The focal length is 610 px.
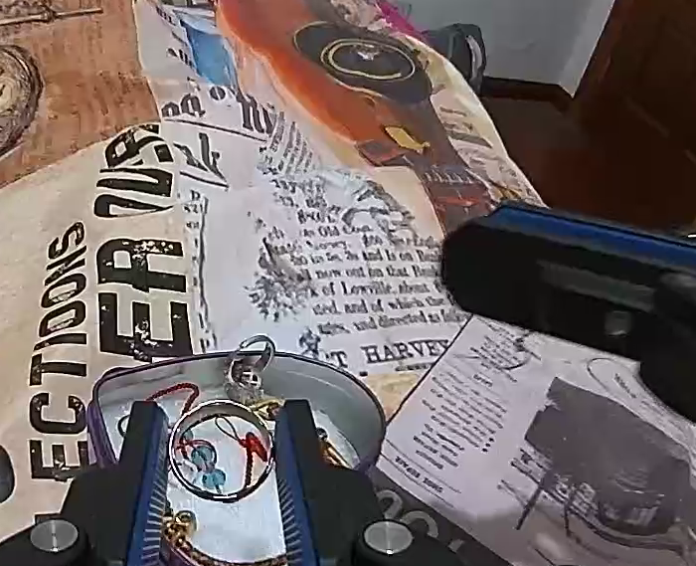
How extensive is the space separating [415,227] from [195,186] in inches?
5.05

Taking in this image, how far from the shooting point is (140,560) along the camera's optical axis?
0.075 metres

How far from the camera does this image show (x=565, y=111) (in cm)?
223.2

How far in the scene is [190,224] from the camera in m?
0.293

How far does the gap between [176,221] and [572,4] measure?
7.002 ft

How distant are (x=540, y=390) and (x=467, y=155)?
14.03 inches

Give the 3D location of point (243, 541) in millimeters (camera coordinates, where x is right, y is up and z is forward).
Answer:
(-29, -77, 169)

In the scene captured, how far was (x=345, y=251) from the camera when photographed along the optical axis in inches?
12.69

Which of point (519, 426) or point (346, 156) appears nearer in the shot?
point (519, 426)

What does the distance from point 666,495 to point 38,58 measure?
54.6 cm

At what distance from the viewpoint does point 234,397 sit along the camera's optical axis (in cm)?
21.5

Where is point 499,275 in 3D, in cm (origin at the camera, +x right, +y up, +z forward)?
(2.9, 0.1, 11.2)

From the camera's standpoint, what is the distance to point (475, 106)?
2.292 feet

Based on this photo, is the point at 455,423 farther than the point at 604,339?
Yes

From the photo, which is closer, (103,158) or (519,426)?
(519,426)

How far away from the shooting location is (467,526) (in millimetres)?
223

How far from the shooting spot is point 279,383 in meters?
0.224

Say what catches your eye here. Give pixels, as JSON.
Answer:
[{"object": "thin silver ring", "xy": [220, 460]}]
